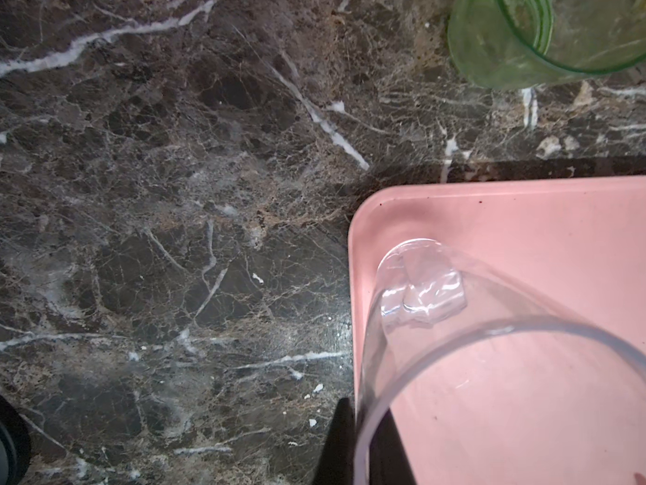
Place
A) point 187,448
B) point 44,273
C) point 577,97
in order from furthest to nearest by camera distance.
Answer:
1. point 187,448
2. point 44,273
3. point 577,97

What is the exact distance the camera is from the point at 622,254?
0.664 ft

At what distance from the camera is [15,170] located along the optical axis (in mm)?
236

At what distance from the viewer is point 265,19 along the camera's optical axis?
0.644 ft

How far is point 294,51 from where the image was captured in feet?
0.653

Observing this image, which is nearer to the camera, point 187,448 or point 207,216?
point 207,216

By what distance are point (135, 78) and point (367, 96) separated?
148mm

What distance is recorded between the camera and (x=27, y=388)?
279 mm

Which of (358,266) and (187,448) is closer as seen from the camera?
(358,266)

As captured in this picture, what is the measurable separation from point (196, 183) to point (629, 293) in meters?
0.323

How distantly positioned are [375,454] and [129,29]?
25.2 centimetres

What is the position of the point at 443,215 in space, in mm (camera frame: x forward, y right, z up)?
(209, 84, 18)

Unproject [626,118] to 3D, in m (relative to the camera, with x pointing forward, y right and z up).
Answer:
(0.185, 0.203, 0.077)

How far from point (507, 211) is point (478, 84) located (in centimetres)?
8.1

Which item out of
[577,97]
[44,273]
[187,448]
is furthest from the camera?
[187,448]

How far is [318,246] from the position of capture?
0.228 metres

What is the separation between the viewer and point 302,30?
0.641ft

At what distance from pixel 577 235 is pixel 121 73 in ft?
1.056

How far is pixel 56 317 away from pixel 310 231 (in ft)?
0.657

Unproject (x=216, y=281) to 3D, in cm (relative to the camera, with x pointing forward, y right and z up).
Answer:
(24.2, -7.6, -2.6)

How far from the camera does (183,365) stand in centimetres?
26.1

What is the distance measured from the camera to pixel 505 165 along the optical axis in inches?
7.90

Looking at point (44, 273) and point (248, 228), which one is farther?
point (44, 273)
